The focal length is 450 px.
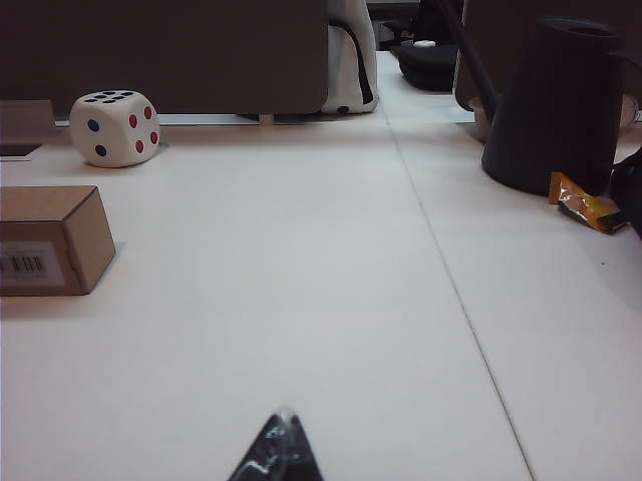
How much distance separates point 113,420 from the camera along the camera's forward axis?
0.263 meters

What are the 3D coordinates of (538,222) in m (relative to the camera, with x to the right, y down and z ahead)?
(0.212, -0.016, 0.459)

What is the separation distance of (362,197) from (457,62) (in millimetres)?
331

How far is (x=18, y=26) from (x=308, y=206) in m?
0.525

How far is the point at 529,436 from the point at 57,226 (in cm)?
33.8

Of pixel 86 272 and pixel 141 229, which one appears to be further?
pixel 141 229

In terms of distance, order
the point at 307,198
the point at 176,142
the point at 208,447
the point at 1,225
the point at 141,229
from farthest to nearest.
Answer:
the point at 176,142 → the point at 307,198 → the point at 141,229 → the point at 1,225 → the point at 208,447

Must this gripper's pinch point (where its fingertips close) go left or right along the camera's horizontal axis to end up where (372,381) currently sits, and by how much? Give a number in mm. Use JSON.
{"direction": "right", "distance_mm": 38}

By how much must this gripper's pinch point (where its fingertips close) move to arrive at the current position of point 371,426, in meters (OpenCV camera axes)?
(0.034, 0.069, 0.163)

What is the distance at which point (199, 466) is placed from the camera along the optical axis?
0.239 m

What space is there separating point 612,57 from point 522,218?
6.98 inches

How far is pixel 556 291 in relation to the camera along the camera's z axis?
36.5 centimetres

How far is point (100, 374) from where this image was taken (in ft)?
0.961

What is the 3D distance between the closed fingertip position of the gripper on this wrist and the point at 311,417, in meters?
0.180

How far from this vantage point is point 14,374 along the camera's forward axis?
0.959 feet

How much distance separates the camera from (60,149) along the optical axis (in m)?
0.648

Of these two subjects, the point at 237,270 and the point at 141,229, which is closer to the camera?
the point at 237,270

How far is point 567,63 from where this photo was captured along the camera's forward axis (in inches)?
18.15

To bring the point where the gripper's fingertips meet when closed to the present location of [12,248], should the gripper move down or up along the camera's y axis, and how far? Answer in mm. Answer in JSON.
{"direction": "up", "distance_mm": 30}

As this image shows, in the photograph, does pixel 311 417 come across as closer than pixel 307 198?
Yes

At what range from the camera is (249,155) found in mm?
625

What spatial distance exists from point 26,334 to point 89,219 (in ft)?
0.316

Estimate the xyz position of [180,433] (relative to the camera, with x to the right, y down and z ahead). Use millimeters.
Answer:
(-82, 108, 255)

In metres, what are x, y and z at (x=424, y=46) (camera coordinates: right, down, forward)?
(0.226, -0.445, 1.058)

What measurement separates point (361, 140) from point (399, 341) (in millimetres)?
420

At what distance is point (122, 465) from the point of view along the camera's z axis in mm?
239

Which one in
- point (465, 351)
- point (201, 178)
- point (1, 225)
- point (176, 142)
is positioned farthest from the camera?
point (176, 142)
